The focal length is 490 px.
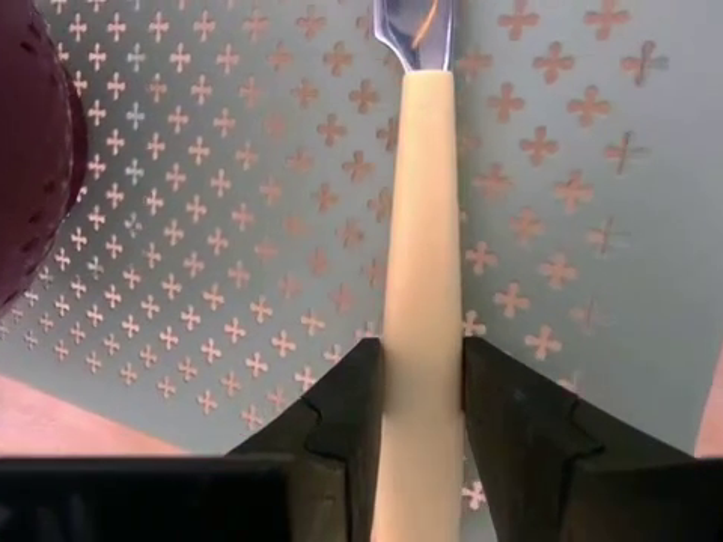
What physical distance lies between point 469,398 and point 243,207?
76 millimetres

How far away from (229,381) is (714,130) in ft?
0.42

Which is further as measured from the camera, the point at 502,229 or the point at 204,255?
the point at 204,255

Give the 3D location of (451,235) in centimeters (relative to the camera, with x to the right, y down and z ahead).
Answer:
(1.9, -0.8, 10.4)

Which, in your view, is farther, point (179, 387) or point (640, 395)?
point (179, 387)

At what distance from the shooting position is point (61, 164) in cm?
11.7

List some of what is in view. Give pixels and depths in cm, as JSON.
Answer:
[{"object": "yellow-handled knife", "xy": [417, 241], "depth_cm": 10.3}]

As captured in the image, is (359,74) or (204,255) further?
(204,255)

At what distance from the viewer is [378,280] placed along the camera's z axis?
118 millimetres

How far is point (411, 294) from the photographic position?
10.2 centimetres

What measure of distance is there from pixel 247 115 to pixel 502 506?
0.348ft

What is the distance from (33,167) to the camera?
104 millimetres

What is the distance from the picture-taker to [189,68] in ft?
0.43

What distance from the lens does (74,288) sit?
16.4cm

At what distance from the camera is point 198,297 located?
0.14 m

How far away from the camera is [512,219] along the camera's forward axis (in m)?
0.10

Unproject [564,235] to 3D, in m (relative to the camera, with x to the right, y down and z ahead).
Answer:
(0.042, -0.007, 0.100)

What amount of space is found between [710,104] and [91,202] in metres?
0.16
